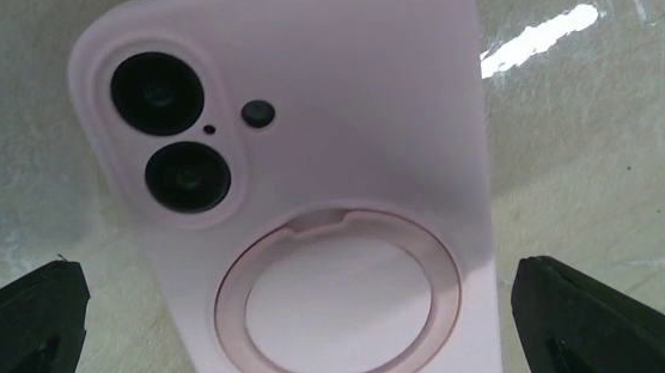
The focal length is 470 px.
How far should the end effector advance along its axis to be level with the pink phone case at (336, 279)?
approx. 0.8 centimetres
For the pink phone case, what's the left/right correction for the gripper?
right 0.9 centimetres
